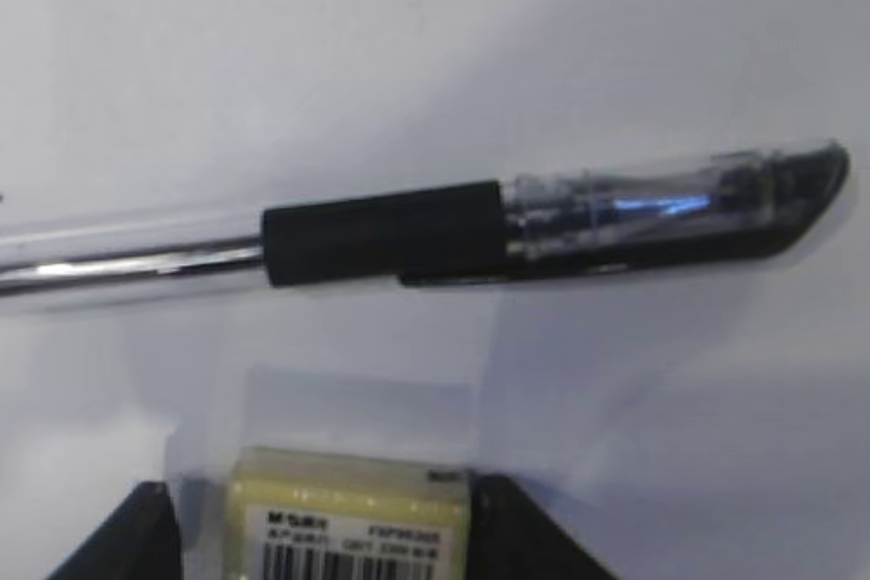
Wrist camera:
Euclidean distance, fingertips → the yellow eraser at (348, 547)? 0.015m.
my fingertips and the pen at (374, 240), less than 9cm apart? Yes.
